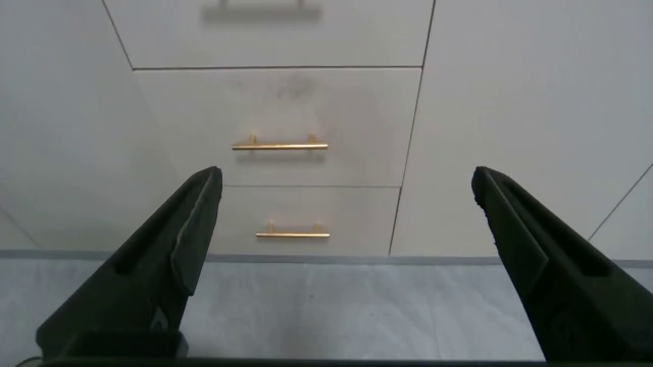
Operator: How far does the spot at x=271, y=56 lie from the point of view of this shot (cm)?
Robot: Approximately 44.7 cm.
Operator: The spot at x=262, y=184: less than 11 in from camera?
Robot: No.
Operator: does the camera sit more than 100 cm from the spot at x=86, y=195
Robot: No.
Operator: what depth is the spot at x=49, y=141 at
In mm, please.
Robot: Approximately 564 mm.
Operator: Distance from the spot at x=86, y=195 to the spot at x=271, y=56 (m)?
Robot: Approximately 0.498 m.
